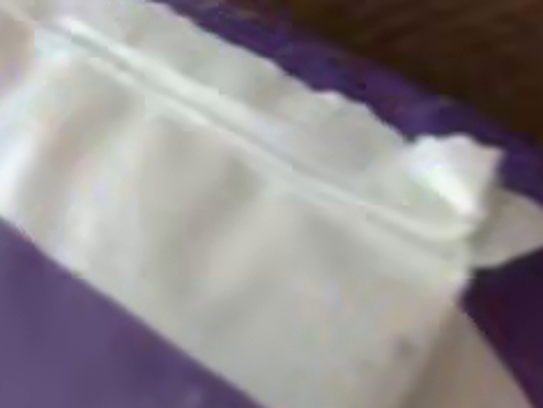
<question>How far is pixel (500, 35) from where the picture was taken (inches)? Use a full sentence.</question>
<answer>The distance from the camera to pixel (500, 35) is 2.4 in.</answer>
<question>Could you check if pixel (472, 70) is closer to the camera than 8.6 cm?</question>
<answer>Yes</answer>
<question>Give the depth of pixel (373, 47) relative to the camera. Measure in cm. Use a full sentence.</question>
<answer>The camera sees pixel (373, 47) at a depth of 7.1 cm.</answer>
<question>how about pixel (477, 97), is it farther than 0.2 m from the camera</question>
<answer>No</answer>
